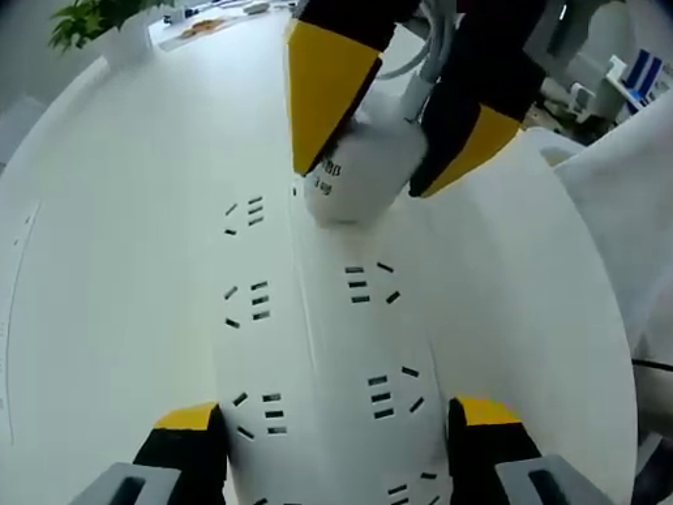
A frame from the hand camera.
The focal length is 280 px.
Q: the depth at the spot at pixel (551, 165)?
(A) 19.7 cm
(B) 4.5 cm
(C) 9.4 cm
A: A
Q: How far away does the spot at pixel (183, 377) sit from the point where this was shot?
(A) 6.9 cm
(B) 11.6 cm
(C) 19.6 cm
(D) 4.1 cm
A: B
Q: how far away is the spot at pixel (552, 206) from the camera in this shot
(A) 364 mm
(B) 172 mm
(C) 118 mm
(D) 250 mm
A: B
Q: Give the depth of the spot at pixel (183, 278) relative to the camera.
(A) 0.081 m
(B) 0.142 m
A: B
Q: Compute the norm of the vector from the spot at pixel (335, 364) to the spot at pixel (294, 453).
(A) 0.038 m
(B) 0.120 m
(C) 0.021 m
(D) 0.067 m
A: A
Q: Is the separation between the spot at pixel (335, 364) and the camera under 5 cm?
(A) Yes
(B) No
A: B
